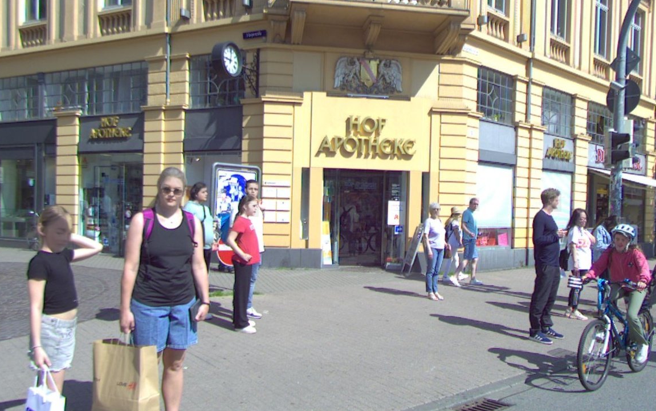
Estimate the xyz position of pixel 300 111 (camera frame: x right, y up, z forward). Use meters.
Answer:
(-0.64, 2.11, 13.20)

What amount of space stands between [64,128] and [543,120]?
1404 centimetres

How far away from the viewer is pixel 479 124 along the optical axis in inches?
559

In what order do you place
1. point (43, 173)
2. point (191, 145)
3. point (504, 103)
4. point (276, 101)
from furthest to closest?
point (43, 173)
point (504, 103)
point (191, 145)
point (276, 101)

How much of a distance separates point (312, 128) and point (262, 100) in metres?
1.34

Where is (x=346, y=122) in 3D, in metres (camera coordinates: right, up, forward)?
(0.44, 1.86, 13.32)

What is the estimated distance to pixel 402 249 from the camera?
14.1 m

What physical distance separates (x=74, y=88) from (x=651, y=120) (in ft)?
67.0

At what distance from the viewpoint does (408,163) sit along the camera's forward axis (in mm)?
13487

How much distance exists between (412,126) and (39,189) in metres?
11.1

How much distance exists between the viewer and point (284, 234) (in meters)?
13.2

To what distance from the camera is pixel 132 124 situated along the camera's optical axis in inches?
595

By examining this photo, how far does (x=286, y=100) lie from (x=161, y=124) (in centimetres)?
366

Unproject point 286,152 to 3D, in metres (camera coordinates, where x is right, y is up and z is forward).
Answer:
(-0.96, 1.18, 13.16)

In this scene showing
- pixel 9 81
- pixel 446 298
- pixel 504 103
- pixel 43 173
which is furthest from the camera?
pixel 9 81

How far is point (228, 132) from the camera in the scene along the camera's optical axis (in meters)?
13.8

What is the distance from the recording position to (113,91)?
16778mm

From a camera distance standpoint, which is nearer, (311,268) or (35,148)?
(311,268)

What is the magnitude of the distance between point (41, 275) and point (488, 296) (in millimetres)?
8387

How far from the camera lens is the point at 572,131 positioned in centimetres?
1773

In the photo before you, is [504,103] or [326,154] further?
[504,103]

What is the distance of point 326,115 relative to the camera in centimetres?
1327

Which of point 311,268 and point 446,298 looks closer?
point 446,298
